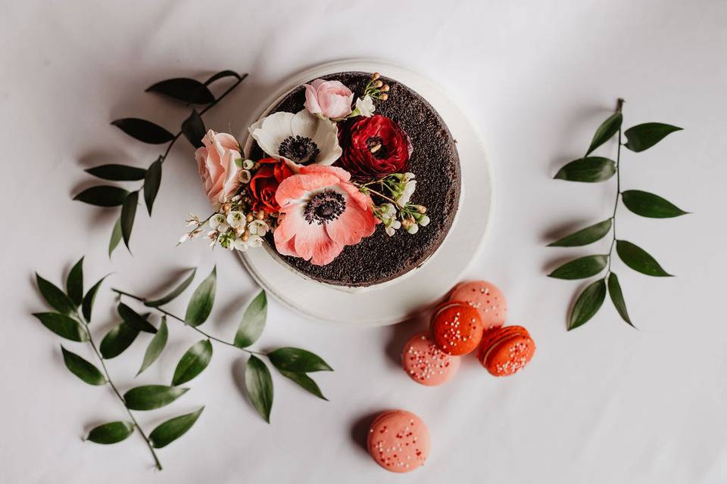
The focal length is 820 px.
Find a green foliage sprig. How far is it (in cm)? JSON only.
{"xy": [607, 226], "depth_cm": 66.7}
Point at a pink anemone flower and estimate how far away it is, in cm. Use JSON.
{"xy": [321, 214], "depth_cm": 51.3}
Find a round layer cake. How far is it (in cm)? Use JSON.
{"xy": [427, 193], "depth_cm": 59.0}
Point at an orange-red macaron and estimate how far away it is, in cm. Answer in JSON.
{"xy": [506, 350], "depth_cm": 64.8}
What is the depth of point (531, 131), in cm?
67.1
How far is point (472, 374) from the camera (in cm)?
68.6
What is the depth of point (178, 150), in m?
0.67
